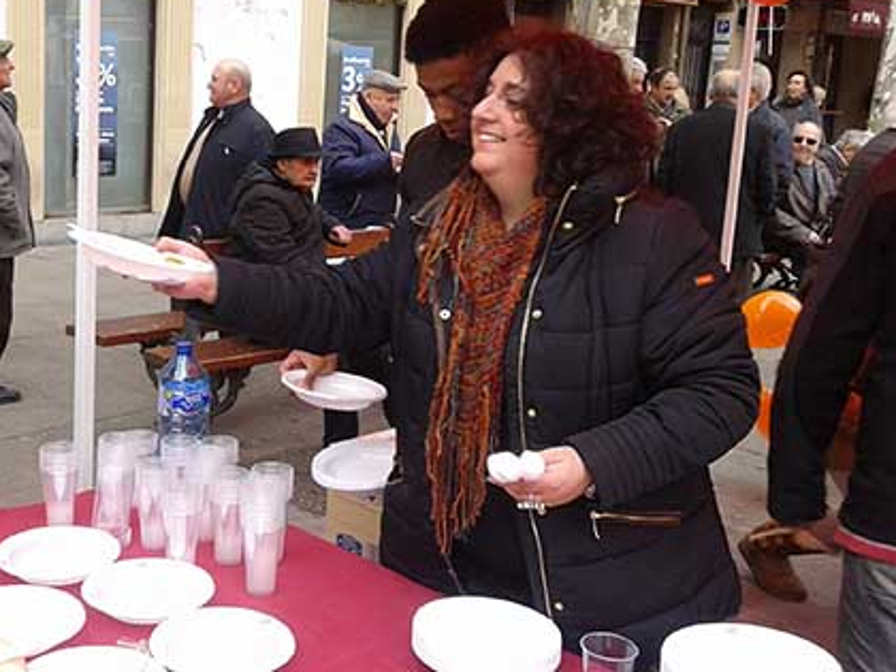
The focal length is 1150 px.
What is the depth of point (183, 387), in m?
3.191
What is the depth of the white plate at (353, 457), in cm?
315.8
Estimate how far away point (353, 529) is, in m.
3.678
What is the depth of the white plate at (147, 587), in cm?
211.7
